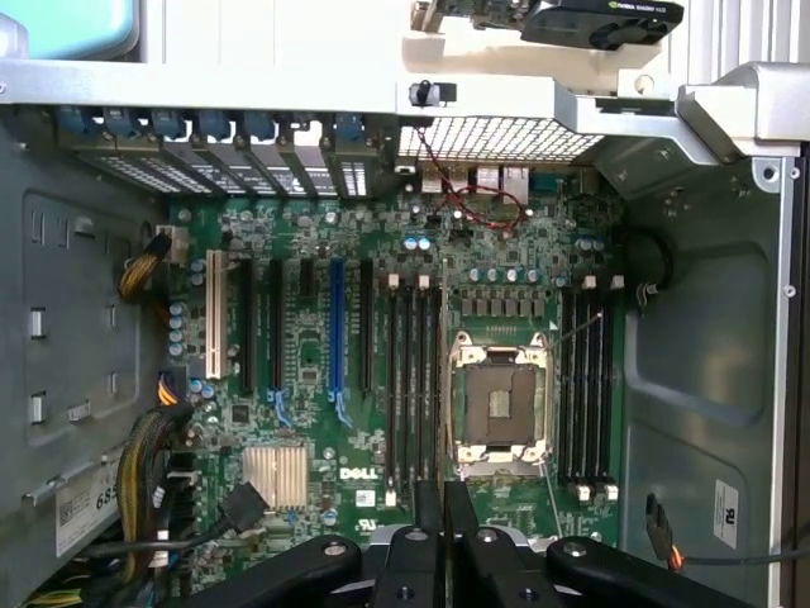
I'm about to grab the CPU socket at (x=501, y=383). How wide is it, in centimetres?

approx. 7.0 cm

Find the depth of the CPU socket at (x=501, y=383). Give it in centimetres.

approx. 35.7 cm

